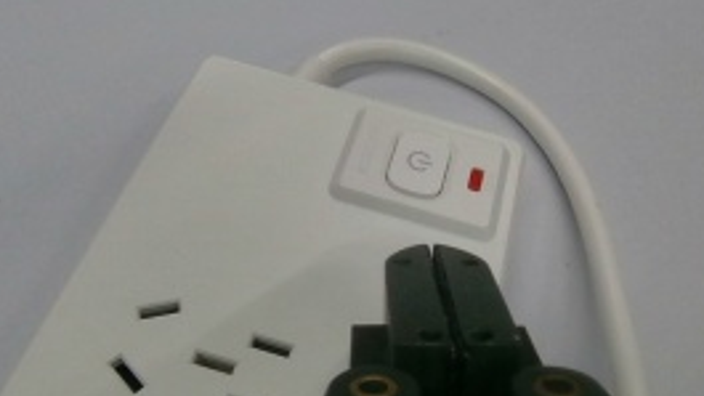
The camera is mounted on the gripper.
To line the strip up vertically with the red light in the picture, must the strip slide to the left?
no
Horizontally speaking, is the power button at column 418, row 166 between the strip and the left edge of the image?
no
When the red light is dragged toward the photo's centre, which side of it leads, right or left?
left
